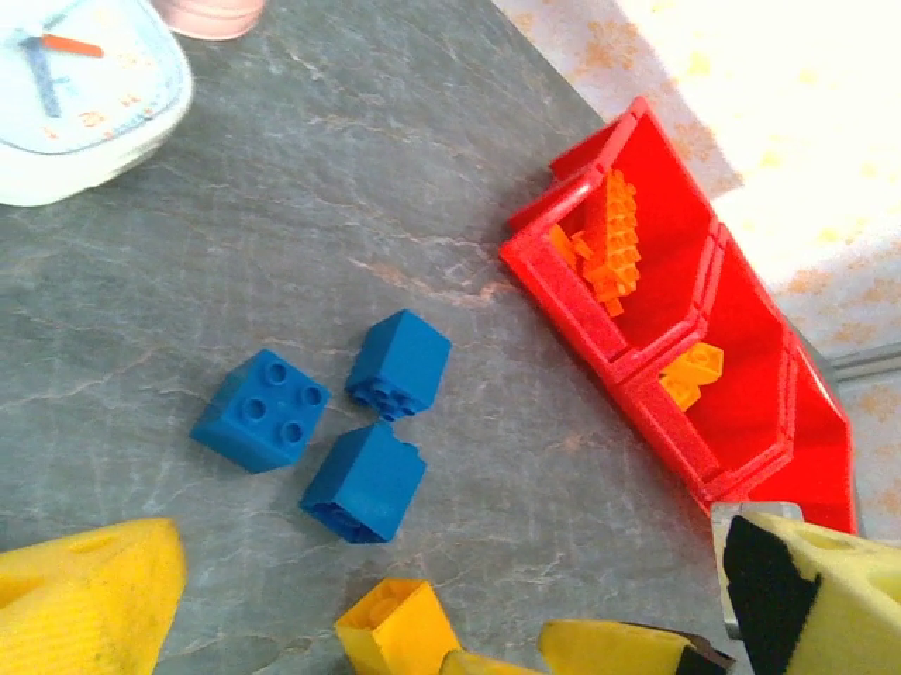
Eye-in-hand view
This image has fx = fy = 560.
Input: If you convert top-origin pixel y to y-up coordinates using y' = height - y, which has the smaller y', the small yellow block near <396, 632> or the white dial timer?
Output: The small yellow block.
Input: If a scanner swept across the photo starting from its left edge, which would it reach first, the white dial timer or the small yellow block near <396, 632>?
Output: The white dial timer.
Input: Putting the small yellow block near <396, 632> into the spot the white dial timer currently occupies means moving it which way in the image, right or left?
Output: Left.
Input: To close the horizontal gap between the pink cup and the gripper by moving only the pink cup, should it be shifted right or left?
Output: Right.
Input: Pulling the pink cup toward the side edge of the photo it's farthest from: left or right?
Output: Right.
